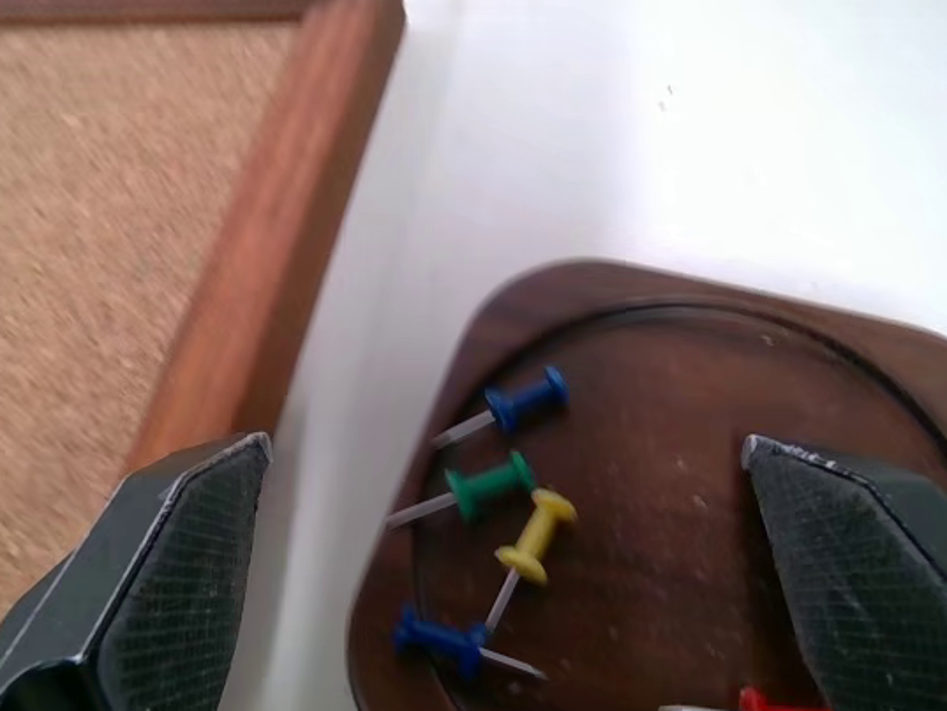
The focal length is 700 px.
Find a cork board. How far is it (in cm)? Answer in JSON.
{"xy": [66, 159], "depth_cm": 16.4}
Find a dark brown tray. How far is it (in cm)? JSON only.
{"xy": [662, 609], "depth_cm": 10.3}
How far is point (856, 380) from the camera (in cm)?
11.3
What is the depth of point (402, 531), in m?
0.112
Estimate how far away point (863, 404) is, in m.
0.112
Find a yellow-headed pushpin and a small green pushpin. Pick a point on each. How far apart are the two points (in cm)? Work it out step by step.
Yellow-headed pushpin: at (552, 507), depth ≈ 10.9 cm
Small green pushpin: at (469, 493), depth ≈ 11.2 cm
Difference in the image plane ≈ 1.3 cm
Depth difference = 11.2 − 10.9 = 0.3 cm
Distance = √(difference in the image plane² + depth difference²) = √(1.3² + 0.3²) = 1.3 cm
